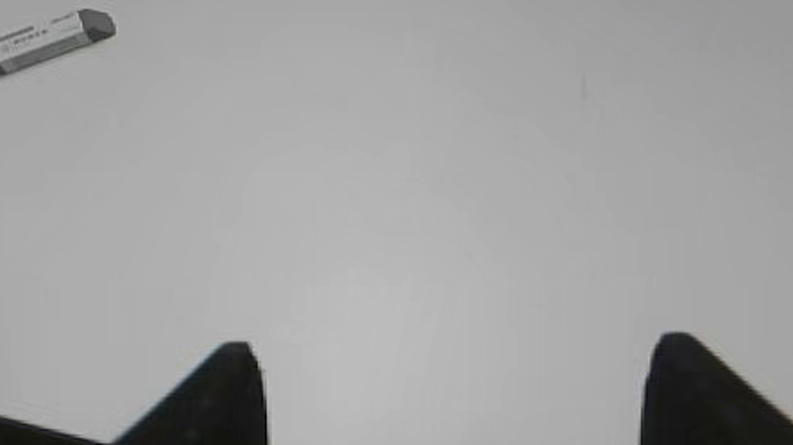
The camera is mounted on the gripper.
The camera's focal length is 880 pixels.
- The distance from the gripper fingertips to the eraser @ (77, 29) is what in cm?
- 39.6 cm
